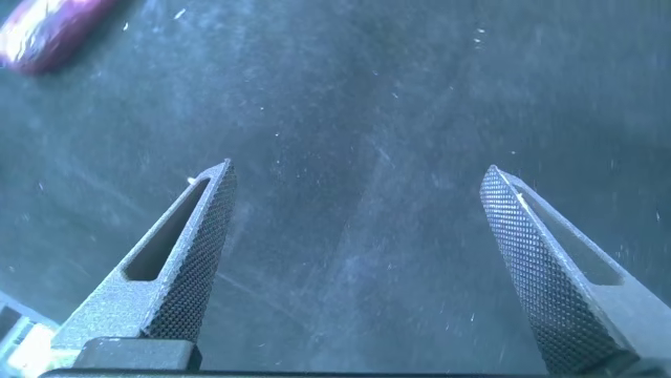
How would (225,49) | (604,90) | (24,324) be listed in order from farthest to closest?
(24,324) > (225,49) > (604,90)

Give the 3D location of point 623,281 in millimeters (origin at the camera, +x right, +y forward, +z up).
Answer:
(71, 82, -22)

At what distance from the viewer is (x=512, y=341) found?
0.810ft

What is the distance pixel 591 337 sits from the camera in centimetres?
7.6

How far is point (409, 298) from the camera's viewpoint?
0.26 meters

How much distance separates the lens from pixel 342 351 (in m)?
0.27

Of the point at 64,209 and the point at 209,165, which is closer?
the point at 209,165

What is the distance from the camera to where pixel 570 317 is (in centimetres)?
8.2

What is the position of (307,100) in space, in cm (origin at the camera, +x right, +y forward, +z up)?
(-2.1, 27.4, 7.4)

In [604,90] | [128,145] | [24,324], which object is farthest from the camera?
[24,324]

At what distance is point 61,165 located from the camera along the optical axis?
32.1 centimetres

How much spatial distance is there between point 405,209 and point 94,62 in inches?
12.21

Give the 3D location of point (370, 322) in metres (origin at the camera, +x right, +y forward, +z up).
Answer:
(0.029, 0.268, -0.103)

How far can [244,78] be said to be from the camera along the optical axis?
0.28m

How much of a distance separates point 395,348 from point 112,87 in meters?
0.33

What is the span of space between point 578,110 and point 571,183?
1.99 inches

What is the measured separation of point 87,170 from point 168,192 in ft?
0.29

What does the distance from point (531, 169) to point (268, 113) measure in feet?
0.67

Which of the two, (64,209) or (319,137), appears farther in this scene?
(64,209)

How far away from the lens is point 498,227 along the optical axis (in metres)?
0.12

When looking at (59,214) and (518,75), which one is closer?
(518,75)

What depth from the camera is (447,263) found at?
0.26 metres

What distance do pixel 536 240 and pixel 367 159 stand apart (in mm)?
175
